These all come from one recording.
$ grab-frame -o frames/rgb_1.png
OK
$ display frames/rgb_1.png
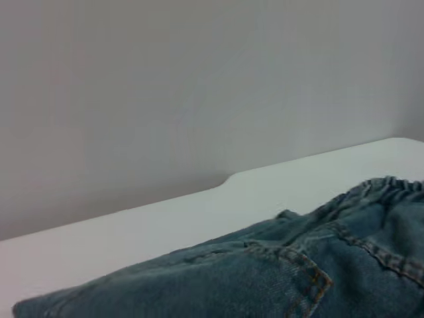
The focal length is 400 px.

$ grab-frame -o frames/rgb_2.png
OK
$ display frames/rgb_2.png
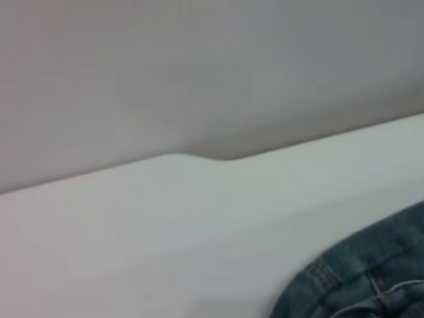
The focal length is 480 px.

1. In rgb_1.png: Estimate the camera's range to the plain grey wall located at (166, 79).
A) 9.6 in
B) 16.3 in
B)
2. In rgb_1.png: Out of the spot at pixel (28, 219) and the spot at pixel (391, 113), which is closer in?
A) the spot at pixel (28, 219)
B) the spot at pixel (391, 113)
A)
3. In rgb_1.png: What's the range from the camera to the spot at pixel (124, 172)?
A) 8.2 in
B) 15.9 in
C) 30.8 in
B)
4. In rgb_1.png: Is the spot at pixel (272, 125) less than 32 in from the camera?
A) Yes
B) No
A)
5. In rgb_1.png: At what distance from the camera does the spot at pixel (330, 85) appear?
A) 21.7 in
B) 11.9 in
A)
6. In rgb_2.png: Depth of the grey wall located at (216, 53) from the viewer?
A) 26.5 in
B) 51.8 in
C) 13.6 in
C)
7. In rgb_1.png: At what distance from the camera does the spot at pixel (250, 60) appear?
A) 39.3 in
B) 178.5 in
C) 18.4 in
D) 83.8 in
C)
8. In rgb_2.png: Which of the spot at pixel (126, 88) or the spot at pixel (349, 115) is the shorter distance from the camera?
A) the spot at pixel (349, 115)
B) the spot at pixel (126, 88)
B)
